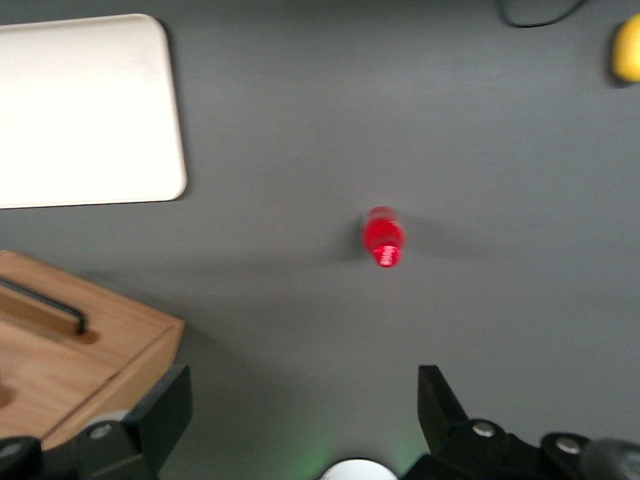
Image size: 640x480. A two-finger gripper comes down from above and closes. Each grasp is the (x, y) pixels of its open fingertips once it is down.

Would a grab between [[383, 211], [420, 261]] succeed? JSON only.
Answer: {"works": false, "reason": "slips"}

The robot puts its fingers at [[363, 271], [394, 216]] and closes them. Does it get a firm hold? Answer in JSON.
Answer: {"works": true}

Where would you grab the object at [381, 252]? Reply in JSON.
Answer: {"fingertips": [[359, 245], [411, 248]]}

